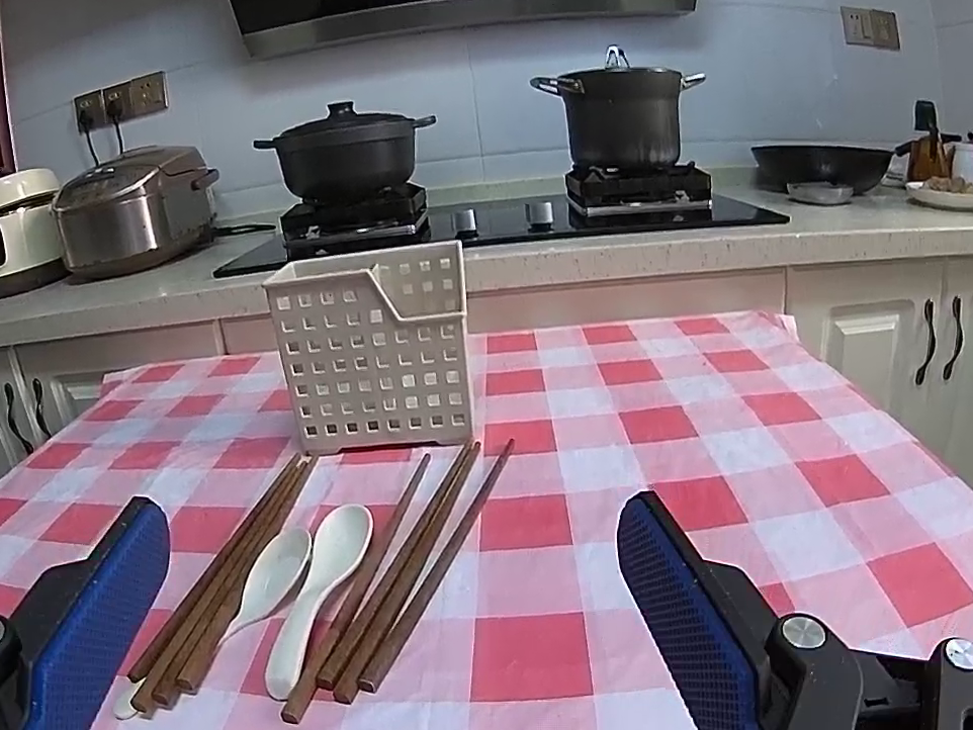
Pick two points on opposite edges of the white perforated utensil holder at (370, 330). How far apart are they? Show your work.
Physical size ≈ 14.2 cm
Edge pixels: (280, 356), (465, 341)
Size in the image = √((465 - 280)² + (356 - 341)²) = 186 px
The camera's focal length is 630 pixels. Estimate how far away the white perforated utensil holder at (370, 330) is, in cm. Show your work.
Depth = focal length · physical size / size in the image = 630 · 14.2 / 186 = 48.1 cm
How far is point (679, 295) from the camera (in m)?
0.699
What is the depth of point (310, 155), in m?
0.931
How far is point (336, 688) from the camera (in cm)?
26.1
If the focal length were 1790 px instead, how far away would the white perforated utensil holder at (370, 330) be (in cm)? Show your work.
Depth = focal length · physical size / size in the image = 1790 · 14.2 / 186 = 136.7 cm
